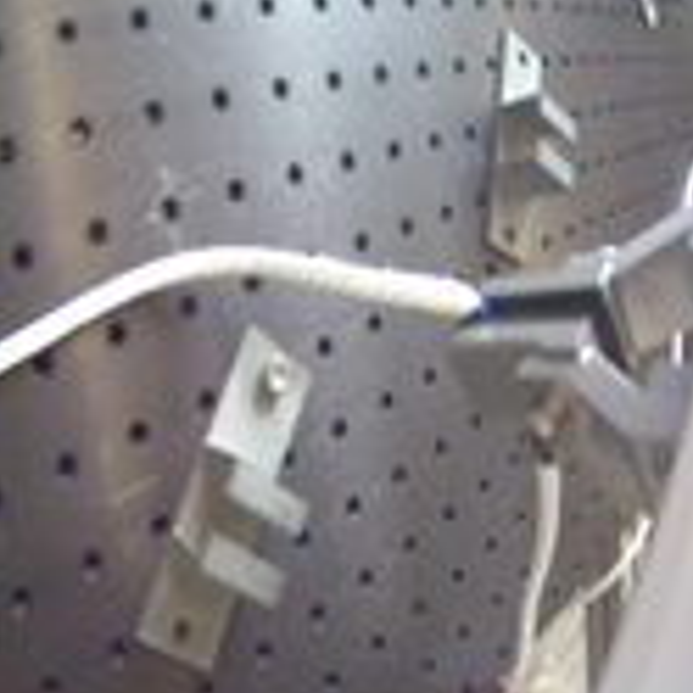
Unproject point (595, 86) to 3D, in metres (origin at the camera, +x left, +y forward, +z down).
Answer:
(-0.159, 0.339, -0.125)

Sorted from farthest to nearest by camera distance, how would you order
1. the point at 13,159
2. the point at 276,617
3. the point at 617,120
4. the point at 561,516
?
the point at 617,120 → the point at 561,516 → the point at 276,617 → the point at 13,159

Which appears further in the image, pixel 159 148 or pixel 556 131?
pixel 556 131

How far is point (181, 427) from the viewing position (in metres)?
0.186

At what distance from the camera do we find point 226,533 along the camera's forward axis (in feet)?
0.627

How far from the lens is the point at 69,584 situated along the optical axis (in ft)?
0.537

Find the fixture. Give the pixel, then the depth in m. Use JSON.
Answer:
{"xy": [237, 500], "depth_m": 0.168}

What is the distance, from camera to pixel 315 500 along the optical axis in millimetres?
218

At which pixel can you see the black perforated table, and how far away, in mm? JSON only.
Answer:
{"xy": [103, 97], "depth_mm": 168}

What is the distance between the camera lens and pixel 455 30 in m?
0.261

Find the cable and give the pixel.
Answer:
(220, 259)

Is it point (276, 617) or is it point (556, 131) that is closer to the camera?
point (276, 617)

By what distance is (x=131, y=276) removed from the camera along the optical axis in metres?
0.171

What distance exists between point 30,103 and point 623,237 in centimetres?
34.6

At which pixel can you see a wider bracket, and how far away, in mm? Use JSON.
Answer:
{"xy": [533, 148], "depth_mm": 256}

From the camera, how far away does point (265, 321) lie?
20.5 cm

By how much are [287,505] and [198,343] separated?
50 mm

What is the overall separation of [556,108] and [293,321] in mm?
152

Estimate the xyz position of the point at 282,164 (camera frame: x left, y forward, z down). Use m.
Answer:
(0.023, 0.208, -0.049)

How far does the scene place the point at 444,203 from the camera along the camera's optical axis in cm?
25.6

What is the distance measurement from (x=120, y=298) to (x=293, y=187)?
0.072 meters
